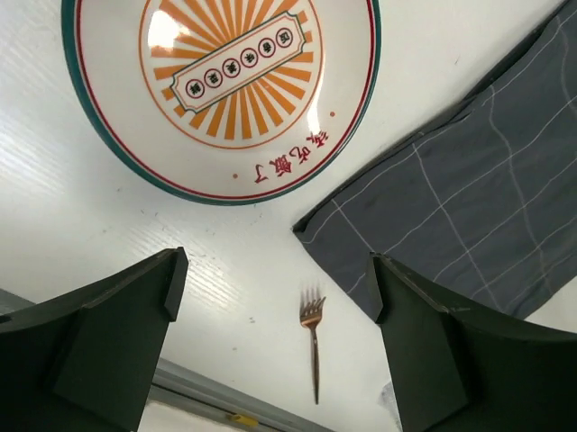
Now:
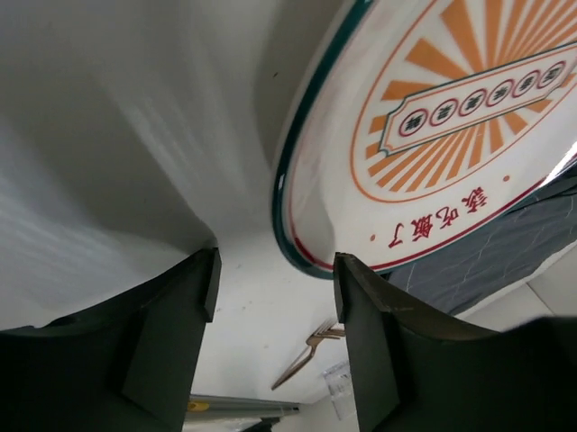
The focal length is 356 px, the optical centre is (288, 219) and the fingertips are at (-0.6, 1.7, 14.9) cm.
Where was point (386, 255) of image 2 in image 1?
[256, 188]
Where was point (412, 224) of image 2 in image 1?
[271, 164]
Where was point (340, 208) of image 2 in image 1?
[191, 156]
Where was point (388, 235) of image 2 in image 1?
[250, 173]
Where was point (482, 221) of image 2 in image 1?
[333, 151]
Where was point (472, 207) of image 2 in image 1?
[319, 142]
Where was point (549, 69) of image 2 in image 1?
[277, 35]
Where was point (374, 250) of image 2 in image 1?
[243, 186]
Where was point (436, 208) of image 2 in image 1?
[287, 149]
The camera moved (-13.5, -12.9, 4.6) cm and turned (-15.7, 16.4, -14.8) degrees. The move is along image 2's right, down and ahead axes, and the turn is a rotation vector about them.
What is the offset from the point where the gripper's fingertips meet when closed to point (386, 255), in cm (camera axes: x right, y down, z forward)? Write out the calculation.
Match in image 1: (256, 188)
Lens distortion: small
Corrected for the turn = (256, 188) rotated by (15.7, -16.4, 14.8) degrees = (166, 56)
Shift in x = 166 - 386 = -220 px
Pixels from centre = 166 - 288 = -122 px
Depth = (focal length * move right - pixels from centre * move ahead) / shift = (356 * (-13.5) - (-122) * 4.6) / (-220) = (-4806 - (-561.2)) / (-220) = -4244.8 / (-220) = 19.3 cm
Right of the camera = (x - centre x) * depth / focal length = (386 - 288) * 19.3 / 356 = 5.3 cm
Down from the camera = (y - centre y) * depth / focal length = (255 - 219) * 19.3 / 356 = 2.0 cm
Offset = (right, down, depth) - fingertips = (5.3, 2.0, 19.3) - (-0.6, 1.7, 14.9) = (5.9, 0.3, 4.4) cm
Is that point where the fingertips would close? no
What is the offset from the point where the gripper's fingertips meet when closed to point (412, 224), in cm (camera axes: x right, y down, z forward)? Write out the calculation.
Match in image 1: (271, 164)
Lens distortion: small
Corrected for the turn = (271, 164) rotated by (15.7, -16.4, 14.8) degrees = (190, 34)
Shift in x = 190 - 412 = -222 px
Pixels from centre = 190 - 288 = -98 px
Depth = (focal length * move right - pixels from centre * move ahead) / shift = (356 * (-13.5) - (-98) * 4.6) / (-222) = (-4806 - (-450.8)) / (-222) = -4355.2 / (-222) = 19.6 cm
Right of the camera = (x - centre x) * depth / focal length = (412 - 288) * 19.6 / 356 = 6.8 cm
Down from the camera = (y - centre y) * depth / focal length = (224 - 219) * 19.6 / 356 = 0.3 cm
Offset = (right, down, depth) - fingertips = (6.8, 0.3, 19.6) - (-0.6, 1.7, 14.9) = (7.4, -1.4, 4.7) cm
Is that point where the fingertips would close? no
